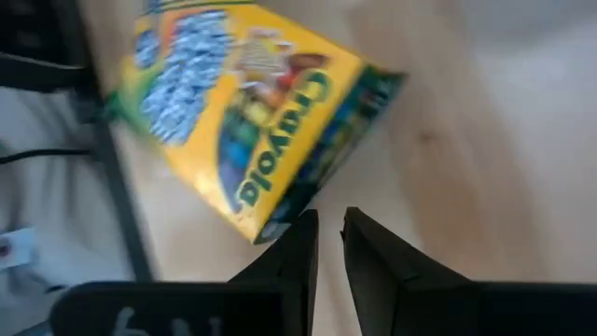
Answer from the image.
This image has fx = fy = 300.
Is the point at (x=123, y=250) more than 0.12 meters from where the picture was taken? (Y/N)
Y

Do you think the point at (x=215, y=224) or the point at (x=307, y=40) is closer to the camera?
the point at (x=307, y=40)

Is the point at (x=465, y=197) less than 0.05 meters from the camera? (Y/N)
N

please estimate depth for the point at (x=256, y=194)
~0.099 meters

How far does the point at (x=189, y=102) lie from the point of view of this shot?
~0.111 meters

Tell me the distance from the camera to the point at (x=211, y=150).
~0.107 meters

